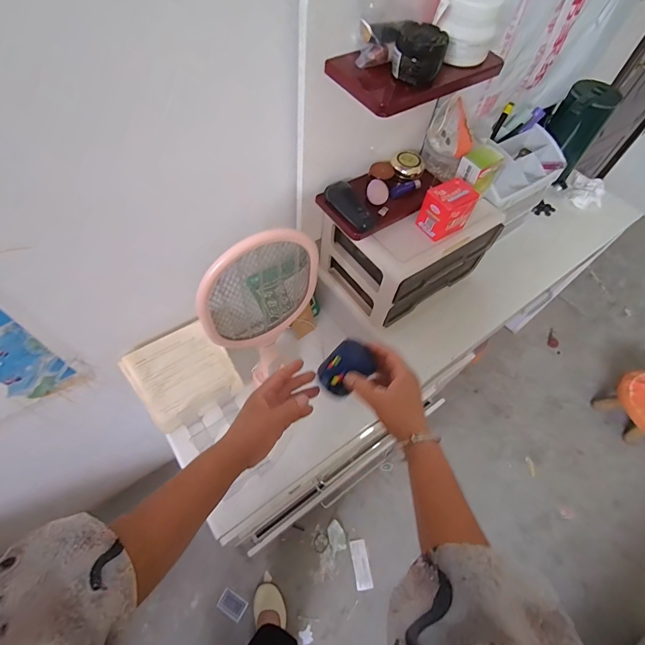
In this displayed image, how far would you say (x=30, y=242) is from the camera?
0.509 metres

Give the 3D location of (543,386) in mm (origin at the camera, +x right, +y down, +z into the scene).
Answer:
(1010, 292, 1634)

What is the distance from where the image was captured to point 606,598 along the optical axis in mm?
1090

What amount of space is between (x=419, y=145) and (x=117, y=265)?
0.675 metres

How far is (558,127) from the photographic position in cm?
103.5

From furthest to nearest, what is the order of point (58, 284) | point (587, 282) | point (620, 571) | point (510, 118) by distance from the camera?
point (587, 282) → point (620, 571) → point (510, 118) → point (58, 284)

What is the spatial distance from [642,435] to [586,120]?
1183 millimetres

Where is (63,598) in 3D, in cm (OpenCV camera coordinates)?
(-21.4, 22.8, 29.6)

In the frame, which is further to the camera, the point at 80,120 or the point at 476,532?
the point at 80,120

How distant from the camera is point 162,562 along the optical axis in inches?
14.36

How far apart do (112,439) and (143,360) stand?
42.6 centimetres

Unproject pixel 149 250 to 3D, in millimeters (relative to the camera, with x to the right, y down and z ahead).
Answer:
(-323, -135, 666)

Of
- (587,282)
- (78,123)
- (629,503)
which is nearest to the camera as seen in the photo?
(78,123)

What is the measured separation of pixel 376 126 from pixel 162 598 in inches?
56.51

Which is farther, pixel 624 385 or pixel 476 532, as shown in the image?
pixel 624 385

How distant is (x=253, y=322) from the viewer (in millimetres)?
664

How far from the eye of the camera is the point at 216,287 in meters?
0.529

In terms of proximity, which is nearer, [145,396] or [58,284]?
[58,284]

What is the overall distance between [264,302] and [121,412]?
52.9cm

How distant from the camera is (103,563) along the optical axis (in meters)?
0.324

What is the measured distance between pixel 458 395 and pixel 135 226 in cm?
135.1

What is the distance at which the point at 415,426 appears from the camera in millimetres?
415

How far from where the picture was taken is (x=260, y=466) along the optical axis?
2.624 ft
